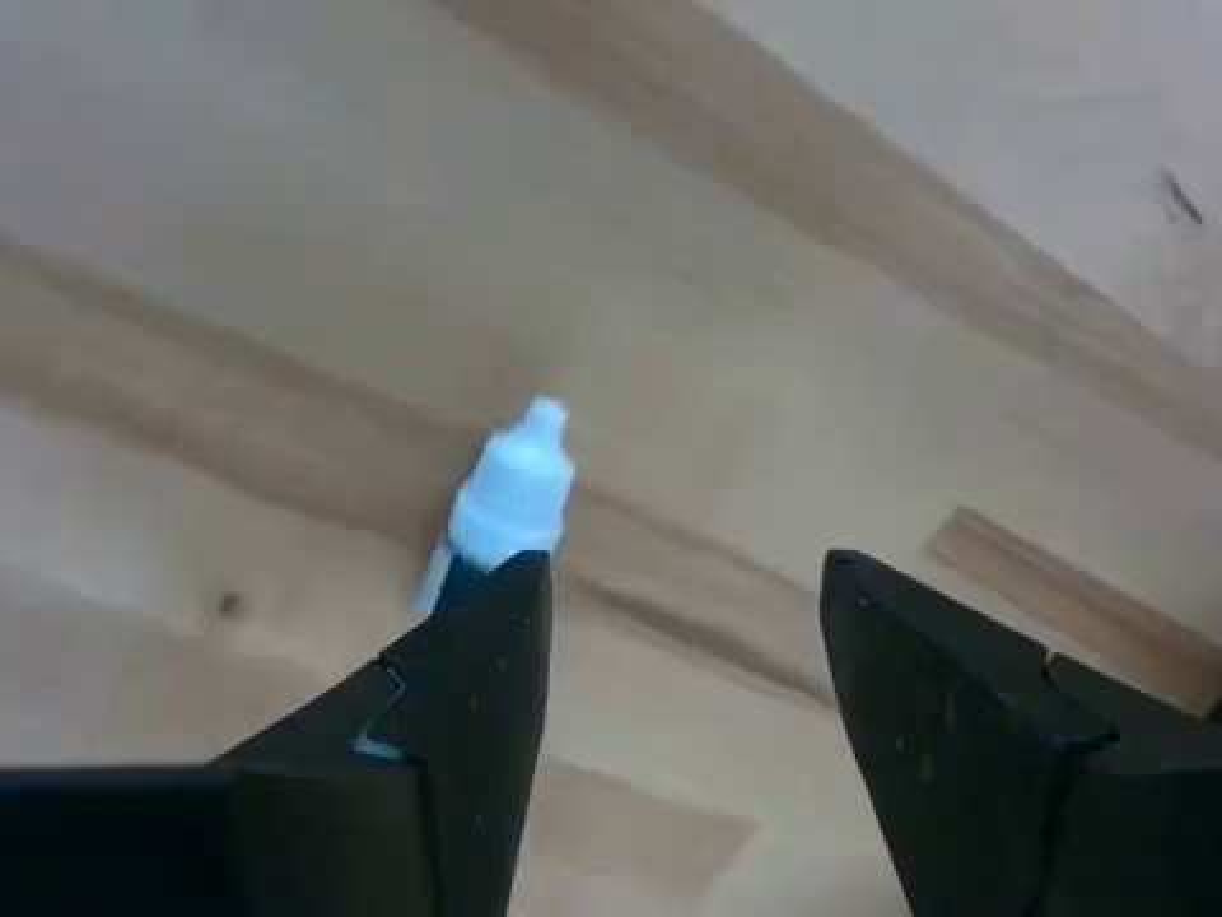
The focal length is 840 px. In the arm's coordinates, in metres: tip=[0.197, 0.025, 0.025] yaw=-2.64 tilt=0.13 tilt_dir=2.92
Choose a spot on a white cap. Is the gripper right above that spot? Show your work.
White cap: pixel (515, 492)
Spot straight below the gripper: (666, 463)
Offset right in the picture ≈ -0.026 m
Offset up in the picture ≈ 0.003 m
Picture right, in the arm's axes = (cos(yaw), sin(yaw)) = (cos(-2.64), sin(-2.64)) = (-0.877, -0.481)
Picture up, in the arm's axes = (-sin(yaw), cos(yaw)) = (0.481, -0.877)
Move = offset right × picture right + offset up × picture up = -0.026 × (-0.877, -0.481) + 0.003 × (0.481, -0.877) = (0.024, 0.010) m
New position = tip + move = (0.197, 0.025) + (0.024, 0.010) = (0.221, 0.035) m
Length of the move = √(0.024² + 0.010²) = 0.026 m
Lined up (within 0.02 m)? 0.026 ≥ 0.02, so no
